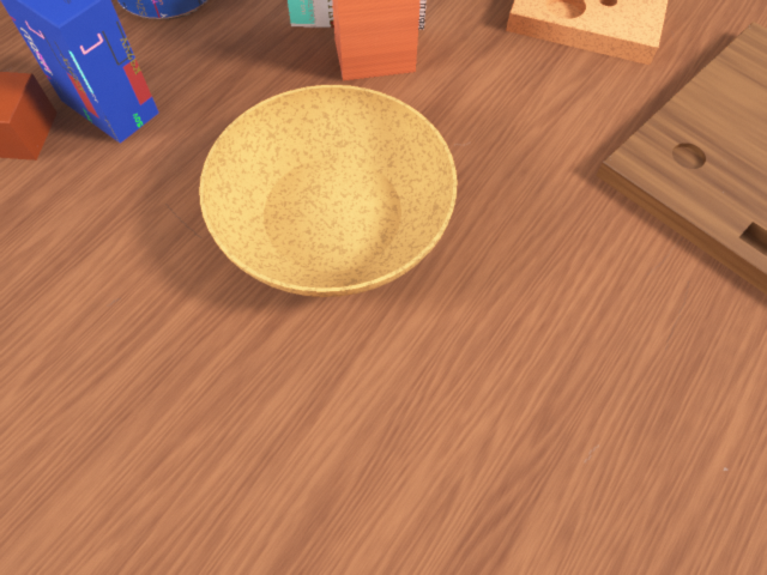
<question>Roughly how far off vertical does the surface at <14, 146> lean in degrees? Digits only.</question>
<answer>0</answer>
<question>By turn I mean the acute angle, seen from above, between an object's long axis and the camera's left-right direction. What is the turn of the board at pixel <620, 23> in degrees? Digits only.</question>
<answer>19</answer>
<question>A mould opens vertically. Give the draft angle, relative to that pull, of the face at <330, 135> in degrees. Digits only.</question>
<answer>55</answer>
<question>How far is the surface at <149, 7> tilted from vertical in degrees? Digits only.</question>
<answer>0</answer>
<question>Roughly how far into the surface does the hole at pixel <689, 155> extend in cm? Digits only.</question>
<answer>0.3</answer>
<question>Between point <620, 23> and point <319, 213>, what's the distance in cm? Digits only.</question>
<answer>22.2</answer>
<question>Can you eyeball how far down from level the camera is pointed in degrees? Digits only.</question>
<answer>62</answer>
